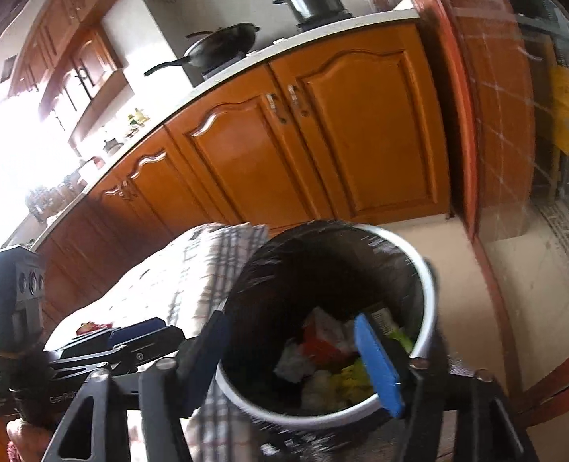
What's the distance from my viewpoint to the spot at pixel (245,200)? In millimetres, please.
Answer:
983 millimetres.
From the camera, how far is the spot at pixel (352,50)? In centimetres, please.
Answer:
54.1 centimetres.
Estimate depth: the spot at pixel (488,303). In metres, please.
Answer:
0.525 metres.
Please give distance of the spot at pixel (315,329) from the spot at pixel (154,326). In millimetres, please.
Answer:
177 millimetres.
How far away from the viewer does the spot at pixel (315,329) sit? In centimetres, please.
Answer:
26.9 centimetres.
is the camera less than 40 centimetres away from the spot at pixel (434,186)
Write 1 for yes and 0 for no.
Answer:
0
